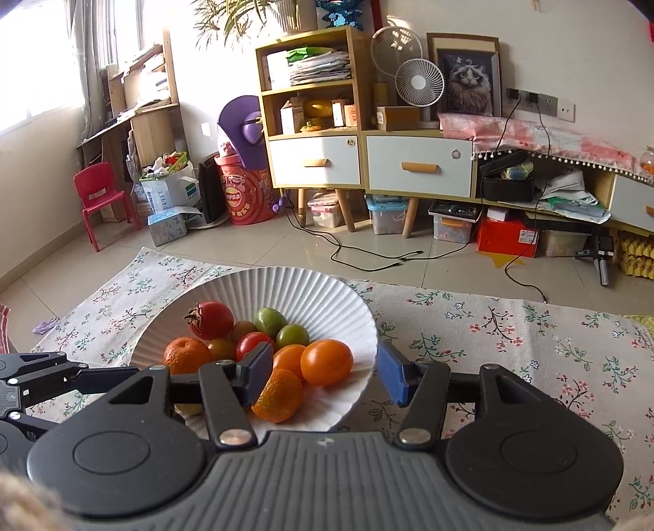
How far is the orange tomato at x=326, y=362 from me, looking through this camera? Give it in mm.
Somewhere near 191 millimeters.
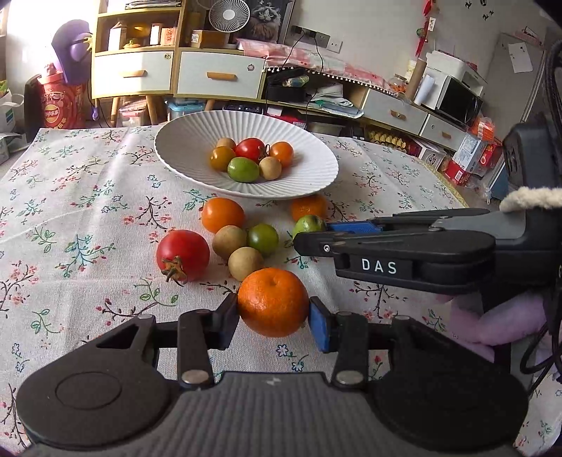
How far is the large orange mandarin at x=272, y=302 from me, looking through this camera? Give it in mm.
Somewhere near 130 millimeters.
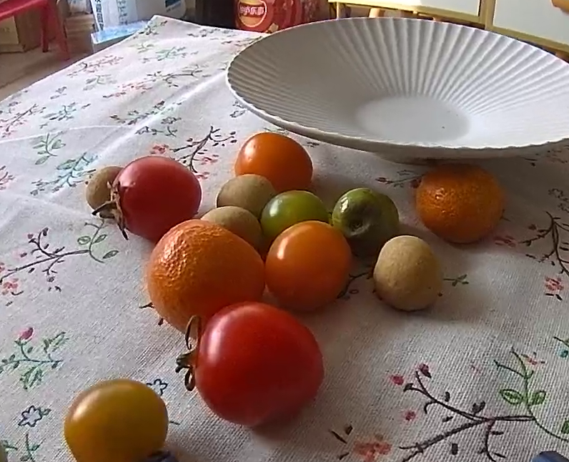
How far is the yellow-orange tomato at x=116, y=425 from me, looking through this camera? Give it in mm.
Somewhere near 131 millimeters.
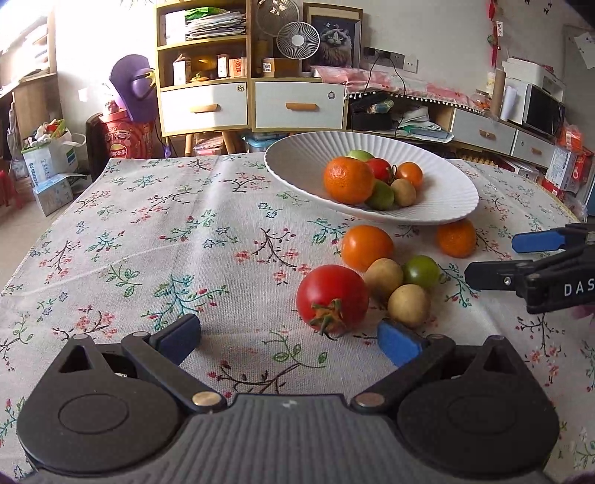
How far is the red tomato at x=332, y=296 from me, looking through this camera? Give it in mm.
Somewhere near 132 millimeters.
